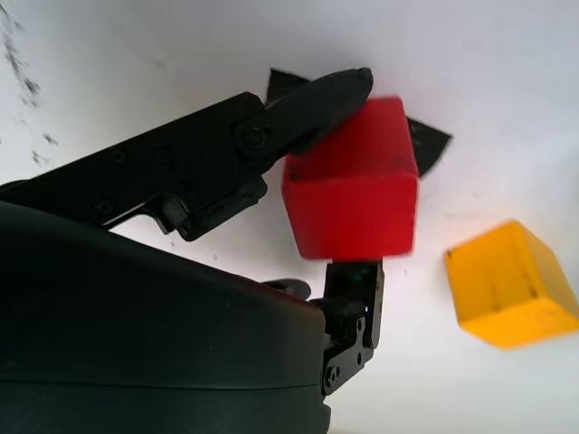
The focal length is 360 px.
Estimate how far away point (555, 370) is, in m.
0.359
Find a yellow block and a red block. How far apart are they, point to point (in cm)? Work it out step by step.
Yellow block: at (511, 285), depth ≈ 17.7 cm
Red block: at (352, 192), depth ≈ 11.7 cm
Gap in the image plane ≈ 9.9 cm
Depth gap = 17.7 - 11.7 = 6.0 cm
Total distance = sqrt(gap in the image plane^2 + depth gap^2) = sqrt(9.9^2 + 6.0^2) = 11.6 cm
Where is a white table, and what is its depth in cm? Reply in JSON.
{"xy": [507, 73], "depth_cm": 13.6}
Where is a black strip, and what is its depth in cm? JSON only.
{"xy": [425, 136], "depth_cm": 16.0}
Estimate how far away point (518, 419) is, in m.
0.509
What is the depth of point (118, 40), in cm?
13.7
